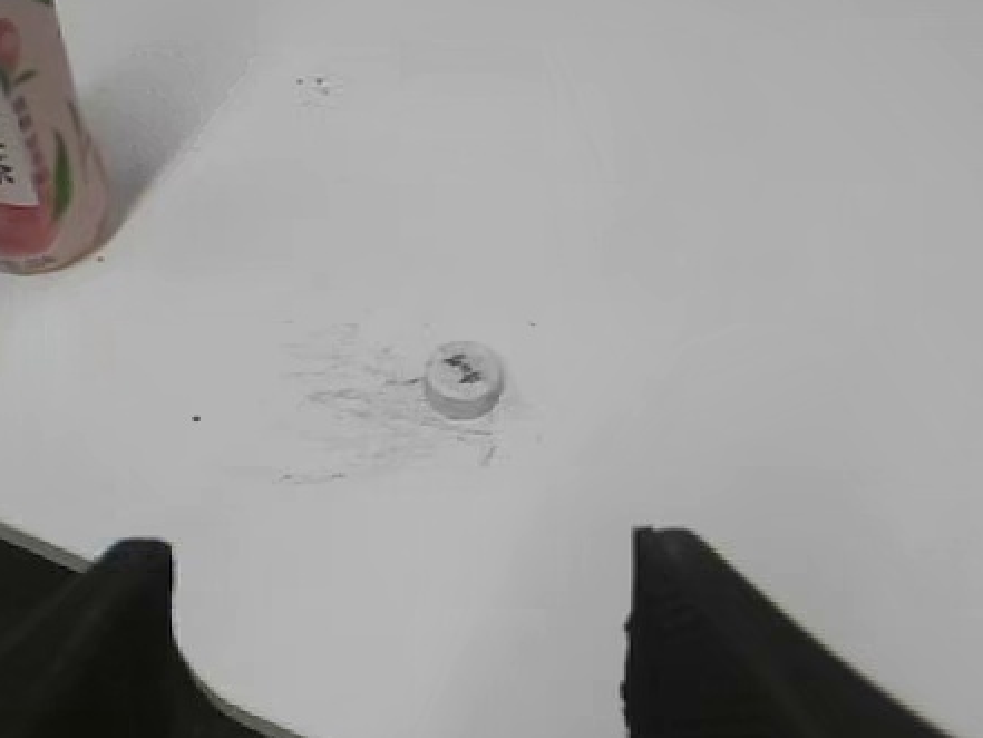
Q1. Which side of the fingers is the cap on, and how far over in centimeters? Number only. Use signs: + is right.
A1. 2.6

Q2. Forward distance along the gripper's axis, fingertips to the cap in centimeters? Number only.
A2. 27.5

